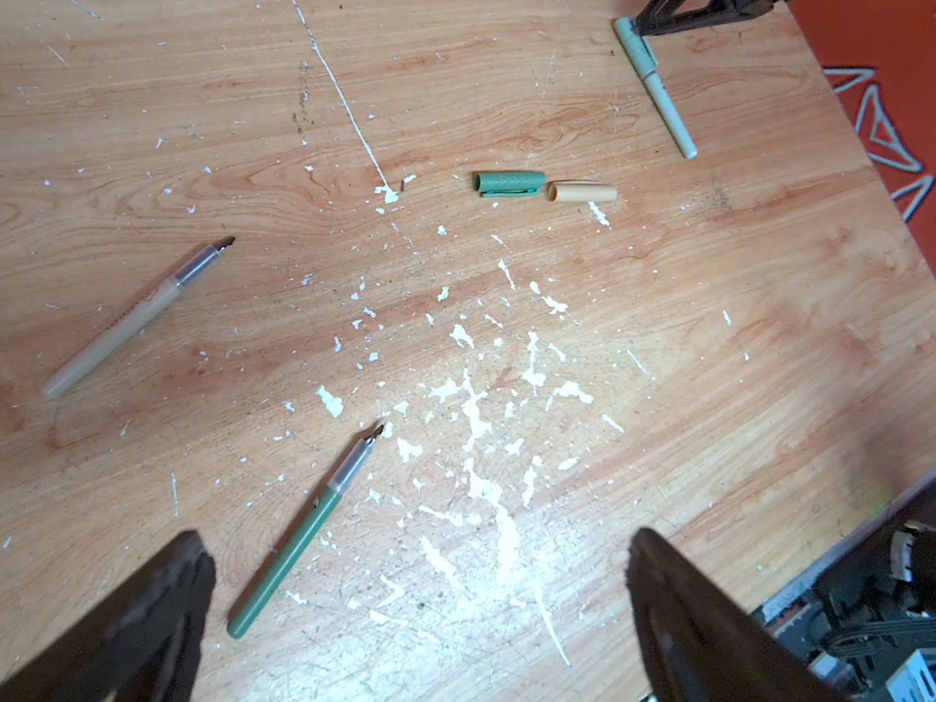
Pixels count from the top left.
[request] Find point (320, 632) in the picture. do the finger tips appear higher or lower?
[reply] higher
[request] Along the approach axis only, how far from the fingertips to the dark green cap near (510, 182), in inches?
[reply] 10.5 in
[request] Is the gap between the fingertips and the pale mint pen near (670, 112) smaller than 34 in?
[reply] yes
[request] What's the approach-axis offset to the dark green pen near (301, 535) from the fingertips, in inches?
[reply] 3.7 in
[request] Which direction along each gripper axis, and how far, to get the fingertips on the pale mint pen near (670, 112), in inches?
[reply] right 9.4 in, then up 2.4 in, then forward 14.5 in
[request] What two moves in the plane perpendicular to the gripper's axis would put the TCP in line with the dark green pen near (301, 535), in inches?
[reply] left 2.3 in, then down 4.7 in
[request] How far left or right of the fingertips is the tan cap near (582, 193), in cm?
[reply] right 13.7 cm
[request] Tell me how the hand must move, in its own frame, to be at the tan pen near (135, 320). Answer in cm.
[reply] left 15.3 cm, then down 2.5 cm, then forward 14.8 cm
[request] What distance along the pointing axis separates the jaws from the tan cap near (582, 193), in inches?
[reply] 11.1 in
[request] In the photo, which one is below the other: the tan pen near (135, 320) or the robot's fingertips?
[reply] the robot's fingertips
